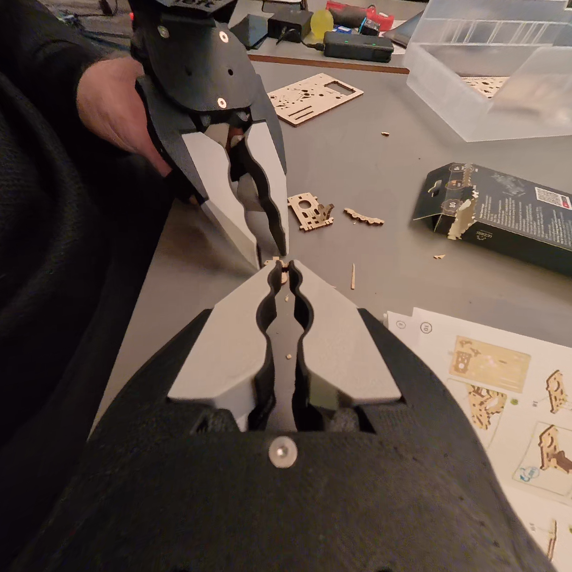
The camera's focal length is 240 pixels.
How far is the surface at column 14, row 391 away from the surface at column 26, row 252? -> 8 cm
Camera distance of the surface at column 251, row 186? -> 21 cm
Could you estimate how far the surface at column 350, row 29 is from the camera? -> 53 cm
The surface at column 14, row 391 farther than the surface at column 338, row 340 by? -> 5 cm
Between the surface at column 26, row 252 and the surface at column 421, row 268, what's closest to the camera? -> The surface at column 26, row 252
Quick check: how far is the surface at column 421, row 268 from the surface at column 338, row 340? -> 18 cm
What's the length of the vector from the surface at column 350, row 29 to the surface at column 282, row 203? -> 62 cm
